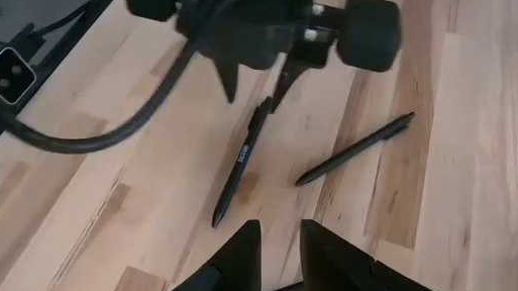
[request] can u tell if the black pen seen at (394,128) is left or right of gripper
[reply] right
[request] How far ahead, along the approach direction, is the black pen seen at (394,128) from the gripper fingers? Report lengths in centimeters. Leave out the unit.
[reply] 21.8
